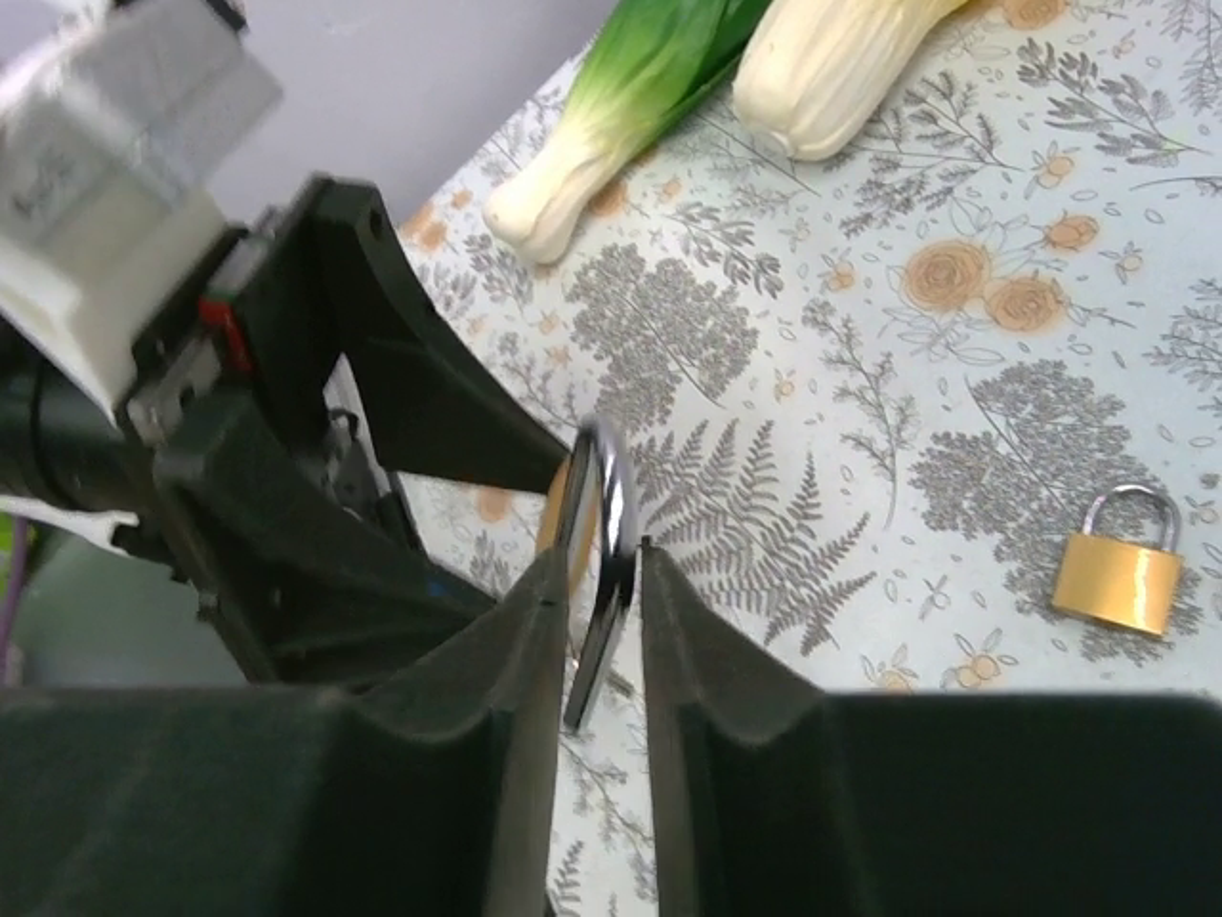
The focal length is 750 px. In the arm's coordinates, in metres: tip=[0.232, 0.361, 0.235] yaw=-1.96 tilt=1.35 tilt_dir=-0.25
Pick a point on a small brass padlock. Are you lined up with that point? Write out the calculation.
Small brass padlock: at (1114, 581)
Spot straight below the gripper: (876, 699)
Gap right in the image ≈ 0.095 m
Gap up in the image ≈ 0.034 m
Image right, in the arm's axes = (cos(yaw), sin(yaw)) = (cos(-1.96), sin(-1.96)) = (-0.379, -0.925)
Image up, in the arm's axes = (-sin(yaw), cos(yaw)) = (0.925, -0.379)
Move = gap right × image right + gap up × image up = 0.095 × (-0.379, -0.925) + 0.034 × (0.925, -0.379) = (-0.005, -0.101) m
Target = tip + move = (0.232, 0.361) + (-0.005, -0.101) = (0.227, 0.260) m
Distance to move = √((-0.005)² + (-0.101)²) = 0.101 m
Lined up (within 0.02 m)? 0.101 ≥ 0.02, so no
